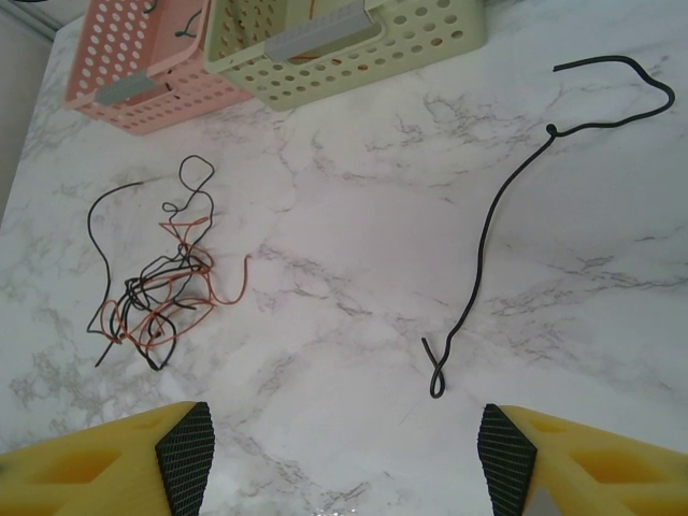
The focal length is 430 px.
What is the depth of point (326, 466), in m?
0.29
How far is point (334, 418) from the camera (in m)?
0.29
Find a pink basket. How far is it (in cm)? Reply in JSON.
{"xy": [140, 80], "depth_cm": 37.8}
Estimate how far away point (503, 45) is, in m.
0.30
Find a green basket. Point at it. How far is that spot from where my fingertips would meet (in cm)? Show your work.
Where the fingertips would meet: pixel (345, 422), depth ~ 9.3 cm
Green basket: pixel (297, 53), depth ~ 29.5 cm
Forward = object depth - fingertip depth = 29.5 - 9.3 = 20.2 cm
Right of the fingertips ~ -3.3 cm
Down from the fingertips ~ -18.1 cm
Distance = sqrt(forward**2 + right**2 + down**2) = sqrt(20.2**2 + (-3.3)**2 + (-18.1)**2) = 27.3 cm
